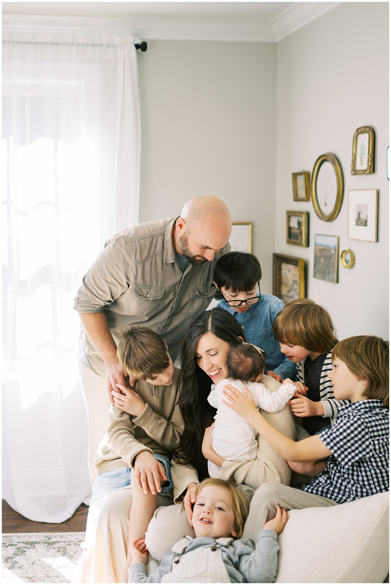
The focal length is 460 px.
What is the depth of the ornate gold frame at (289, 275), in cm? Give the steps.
Edges: (286, 255), (286, 303)
Real span ≈ 30.8 cm
Span in pixels = 303 - 255 = 48 px
Distance from the camera = focal length * real span / span in pixels = 460 * 30.8 / 48 = 295.2 cm
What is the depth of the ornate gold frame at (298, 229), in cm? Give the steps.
Edges: (297, 211), (297, 245)
Real span ≈ 19.8 cm
Span in pixels = 245 - 211 = 34 px
Distance from the camera = focal length * real span / span in pixels = 460 * 19.8 / 34 = 267.9 cm
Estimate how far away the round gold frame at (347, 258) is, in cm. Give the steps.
Edges: (348, 249), (348, 268)
Real span ≈ 9.3 cm
Span in pixels = 268 - 249 = 19 px
Distance from the camera = focal length * real span / span in pixels = 460 * 9.3 / 19 = 225.2 cm
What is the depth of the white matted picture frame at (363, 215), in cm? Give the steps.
Edges: (363, 189), (362, 240)
Real span ≈ 22.5 cm
Span in pixels = sqrt((363 - 362)^2 + (240 - 189)^2) = 51 px
Distance from the camera = focal length * real span / span in pixels = 460 * 22.5 / 51 = 202.9 cm
